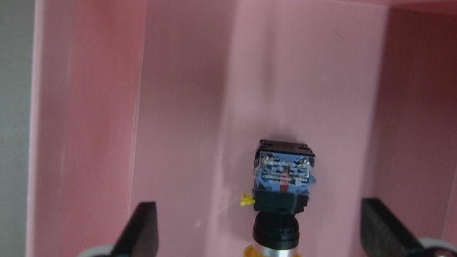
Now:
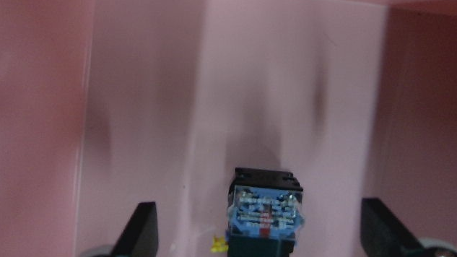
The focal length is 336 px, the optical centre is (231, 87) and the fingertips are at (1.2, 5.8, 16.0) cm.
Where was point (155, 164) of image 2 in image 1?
[194, 136]
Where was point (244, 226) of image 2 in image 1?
[268, 183]
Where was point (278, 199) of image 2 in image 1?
[295, 162]
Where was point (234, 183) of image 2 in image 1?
[260, 150]
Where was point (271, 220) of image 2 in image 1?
[289, 179]
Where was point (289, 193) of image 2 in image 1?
[304, 158]
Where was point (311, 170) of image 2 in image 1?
[322, 142]
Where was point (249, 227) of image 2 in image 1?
[271, 184]
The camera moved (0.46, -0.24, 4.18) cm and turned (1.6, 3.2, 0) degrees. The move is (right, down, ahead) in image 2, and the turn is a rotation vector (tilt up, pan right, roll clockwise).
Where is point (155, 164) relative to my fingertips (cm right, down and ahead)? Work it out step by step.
In image 1: (194, 136)
Lens distortion: small
Corrected for the turn = (194, 136) rotated by (-1.6, -3.2, 0) degrees = (175, 146)
Parallax in x = 175 − 155 = 20 px
Pixels from centre = 175 − 231 = -56 px
Depth = (focal length × move right − pixels from centre × move ahead) ÷ parallax = (336 × 0.46 − (-56) × 4.18) ÷ 20 = (154.56 − (-234.08)) ÷ 20 = 388.64 ÷ 20 = 19.4 cm
Right of the camera = (x − centre x) × depth ÷ focal length = (155 − 231) × 19.4 ÷ 336 = -4.4 cm
Down from the camera = (y − centre y) × depth ÷ focal length = (164 − 87) × 19.4 ÷ 336 = 4.4 cm
Offset = (right, down, depth) − fingertips = (-4.4, 4.4, 19.4) − (1.2, 5.8, 16.0) = (-5.6, -1.4, 3.4) cm
Between the fingers? no
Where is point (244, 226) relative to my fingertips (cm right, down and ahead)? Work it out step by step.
In image 1: (268, 183)
Lens distortion: small
Corrected for the turn = (268, 183) rotated by (-1.6, -3.2, 0) degrees = (249, 193)
Parallax in y = 193 − 226 = -33 px
Pixels from centre = 193 − 87 = 106 px
Depth = (focal length × move down − pixels from centre × move ahead) ÷ parallax = (336 × (-0.24) − 106 × 4.18) ÷ (-33) = (-80.64 − 443.08) ÷ (-33) = -523.72 ÷ (-33) = 15.9 cm
Right of the camera = (x − centre x) × depth ÷ focal length = (244 − 231) × 15.9 ÷ 336 = 0.6 cm
Down from the camera = (y − centre y) × depth ÷ focal length = (226 − 87) × 15.9 ÷ 336 = 6.6 cm
Offset = (right, down, depth) − fingertips = (0.6, 6.6, 15.9) − (1.2, 5.8, 16.0) = (-0.6, 0.8, -0.1) cm
Between the fingers? yes
